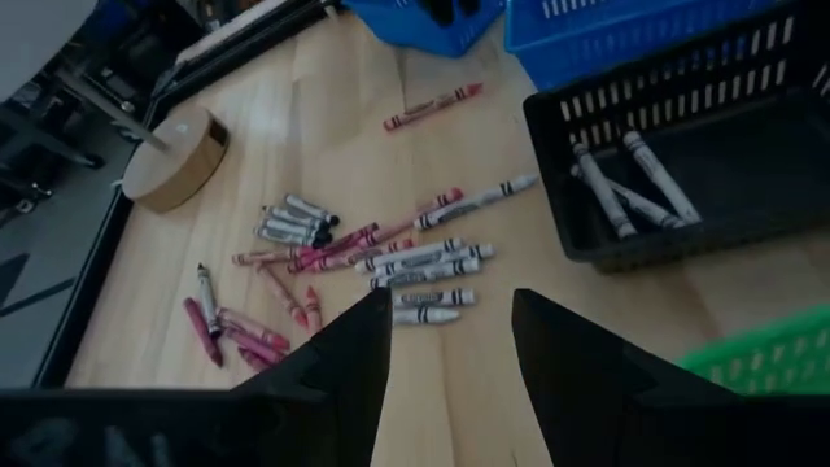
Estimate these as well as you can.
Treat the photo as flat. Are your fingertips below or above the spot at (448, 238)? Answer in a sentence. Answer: The fingertips appear below the spot at (448, 238) in the photo.
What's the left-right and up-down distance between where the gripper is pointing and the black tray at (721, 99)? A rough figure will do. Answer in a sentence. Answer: That's 165 mm right and 48 mm up.
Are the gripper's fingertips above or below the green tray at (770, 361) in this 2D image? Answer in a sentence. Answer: In the 2D image, the gripper's fingertips are above the green tray at (770, 361).
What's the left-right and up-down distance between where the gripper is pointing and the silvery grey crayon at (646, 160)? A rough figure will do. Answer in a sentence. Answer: That's 116 mm right and 16 mm up.
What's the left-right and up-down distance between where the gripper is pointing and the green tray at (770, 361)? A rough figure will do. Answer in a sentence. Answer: That's 118 mm right and 38 mm down.
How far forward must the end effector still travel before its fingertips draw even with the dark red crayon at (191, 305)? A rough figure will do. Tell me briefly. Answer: Roughly 228 mm.
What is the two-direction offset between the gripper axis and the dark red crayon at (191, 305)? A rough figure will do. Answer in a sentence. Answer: You'd move 210 mm left and 127 mm down.
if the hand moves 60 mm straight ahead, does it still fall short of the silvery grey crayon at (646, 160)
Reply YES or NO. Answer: YES
